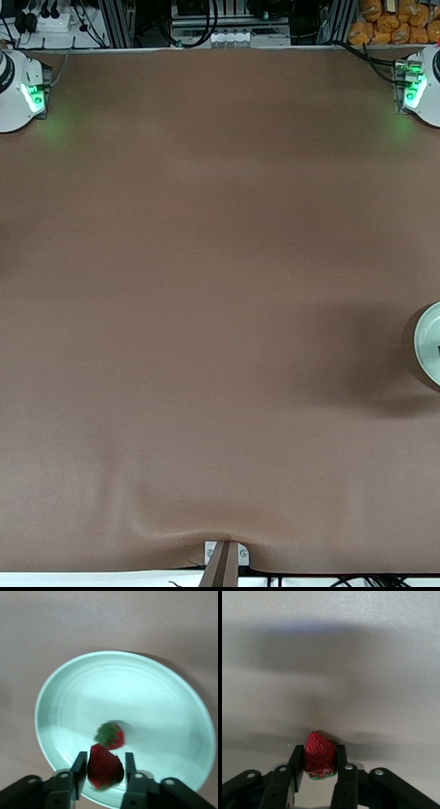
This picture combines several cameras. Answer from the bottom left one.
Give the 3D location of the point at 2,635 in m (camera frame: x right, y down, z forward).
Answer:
(-0.131, -0.079, 0.220)

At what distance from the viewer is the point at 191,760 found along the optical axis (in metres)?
0.18

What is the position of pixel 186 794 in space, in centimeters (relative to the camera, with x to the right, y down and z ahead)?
(4.3, 5.3, 9.5)

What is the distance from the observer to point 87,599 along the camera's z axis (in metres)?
0.17

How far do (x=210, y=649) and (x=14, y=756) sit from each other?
1.036ft

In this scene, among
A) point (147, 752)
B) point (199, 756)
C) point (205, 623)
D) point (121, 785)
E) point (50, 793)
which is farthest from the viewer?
point (121, 785)

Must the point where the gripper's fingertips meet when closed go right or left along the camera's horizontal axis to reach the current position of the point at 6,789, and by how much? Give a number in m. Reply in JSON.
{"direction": "left", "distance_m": 0.056}

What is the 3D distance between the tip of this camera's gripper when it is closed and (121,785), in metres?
0.09

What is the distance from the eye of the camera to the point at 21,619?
205mm

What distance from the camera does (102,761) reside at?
0.14 m

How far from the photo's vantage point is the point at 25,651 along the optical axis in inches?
8.57

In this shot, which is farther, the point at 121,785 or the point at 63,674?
the point at 121,785

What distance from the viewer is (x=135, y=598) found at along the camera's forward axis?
0.16m

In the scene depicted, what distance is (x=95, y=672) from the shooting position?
18.6 cm

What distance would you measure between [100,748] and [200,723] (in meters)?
0.10

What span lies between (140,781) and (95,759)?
0.05 metres

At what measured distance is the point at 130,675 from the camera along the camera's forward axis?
176 millimetres

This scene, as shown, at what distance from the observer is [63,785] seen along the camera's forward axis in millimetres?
103

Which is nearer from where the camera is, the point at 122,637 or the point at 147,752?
the point at 122,637

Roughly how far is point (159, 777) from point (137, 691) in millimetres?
108

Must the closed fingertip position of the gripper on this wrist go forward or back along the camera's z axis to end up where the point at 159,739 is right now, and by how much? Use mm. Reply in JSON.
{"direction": "forward", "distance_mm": 30}

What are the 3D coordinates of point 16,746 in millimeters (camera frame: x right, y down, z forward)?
(-146, 73, 283)

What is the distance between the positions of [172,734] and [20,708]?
8.11 inches

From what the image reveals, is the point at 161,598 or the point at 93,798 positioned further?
the point at 93,798

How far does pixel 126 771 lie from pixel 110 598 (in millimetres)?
155

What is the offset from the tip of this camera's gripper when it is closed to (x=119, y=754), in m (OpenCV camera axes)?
(0.016, 0.003, 0.054)

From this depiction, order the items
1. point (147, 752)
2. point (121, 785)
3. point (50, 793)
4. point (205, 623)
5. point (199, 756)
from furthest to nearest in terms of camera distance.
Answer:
point (121, 785) > point (147, 752) > point (199, 756) > point (205, 623) > point (50, 793)
